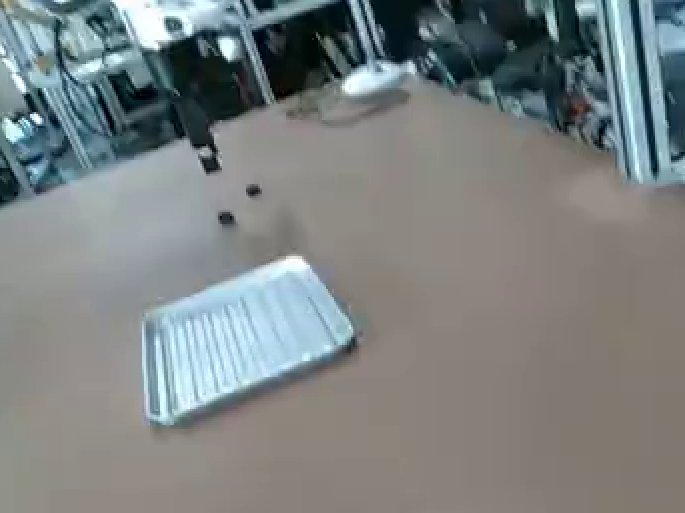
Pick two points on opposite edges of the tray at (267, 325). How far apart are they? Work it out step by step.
True span ≈ 20.1 cm
Edge pixels: (145, 375), (334, 297)
Span in the image = √((334 − 145)² + (375 − 297)²) = 204 px
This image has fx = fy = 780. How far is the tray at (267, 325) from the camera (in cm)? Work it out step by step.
Depth = focal length × true span / span in the image = 780 × 20.1 / 204 = 76.9 cm
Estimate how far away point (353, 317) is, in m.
0.76
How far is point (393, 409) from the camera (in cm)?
59.9
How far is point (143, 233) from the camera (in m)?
1.23
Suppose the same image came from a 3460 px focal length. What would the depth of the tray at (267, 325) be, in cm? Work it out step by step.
Depth = focal length × true span / span in the image = 3460 × 20.1 / 204 = 340.9 cm
